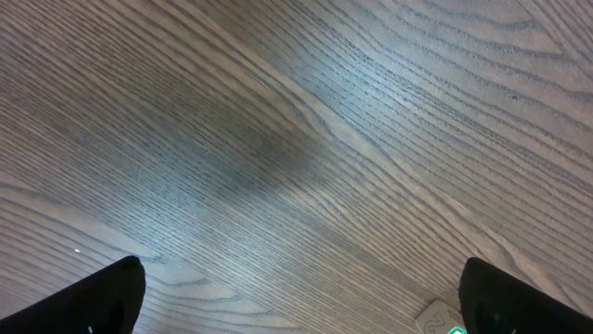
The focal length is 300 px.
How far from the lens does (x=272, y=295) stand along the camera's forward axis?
24.7 centimetres

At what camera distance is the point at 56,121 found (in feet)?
0.628

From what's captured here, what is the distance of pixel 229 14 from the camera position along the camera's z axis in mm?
180

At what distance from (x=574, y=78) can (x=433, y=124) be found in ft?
0.337

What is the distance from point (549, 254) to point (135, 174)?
33.8 cm

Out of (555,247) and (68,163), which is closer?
(68,163)

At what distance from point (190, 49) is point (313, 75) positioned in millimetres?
78

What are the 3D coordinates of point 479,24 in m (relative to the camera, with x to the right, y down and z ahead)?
(0.116, -0.092, 0.191)

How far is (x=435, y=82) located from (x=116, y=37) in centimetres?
20.4

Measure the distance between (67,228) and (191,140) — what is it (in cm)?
11.5

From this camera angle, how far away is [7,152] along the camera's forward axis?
0.196m

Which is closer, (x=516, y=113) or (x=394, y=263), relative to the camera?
(x=516, y=113)

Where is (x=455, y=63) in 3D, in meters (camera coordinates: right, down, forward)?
(0.104, -0.069, 0.198)

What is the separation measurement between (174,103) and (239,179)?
0.066 m

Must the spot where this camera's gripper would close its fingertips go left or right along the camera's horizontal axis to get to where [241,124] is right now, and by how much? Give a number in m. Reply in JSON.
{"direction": "left", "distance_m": 0.037}

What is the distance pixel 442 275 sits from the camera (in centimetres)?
25.3

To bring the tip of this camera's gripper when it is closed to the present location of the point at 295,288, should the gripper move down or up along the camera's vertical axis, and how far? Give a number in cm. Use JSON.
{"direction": "down", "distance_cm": 6.5}

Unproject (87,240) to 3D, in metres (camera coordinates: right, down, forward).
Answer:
(-0.156, 0.054, 0.220)

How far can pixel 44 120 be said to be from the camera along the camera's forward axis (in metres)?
0.191

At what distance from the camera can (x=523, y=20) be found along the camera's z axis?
0.192 metres

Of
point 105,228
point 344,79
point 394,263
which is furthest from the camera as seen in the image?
point 394,263

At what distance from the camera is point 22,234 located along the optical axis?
215 mm

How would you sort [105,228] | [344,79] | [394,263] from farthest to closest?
[394,263]
[105,228]
[344,79]

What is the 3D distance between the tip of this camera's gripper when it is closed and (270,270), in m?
0.153

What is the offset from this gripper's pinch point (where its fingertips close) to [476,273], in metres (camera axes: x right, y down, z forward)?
(0.050, -0.005, -0.014)

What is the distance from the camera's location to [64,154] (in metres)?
0.199
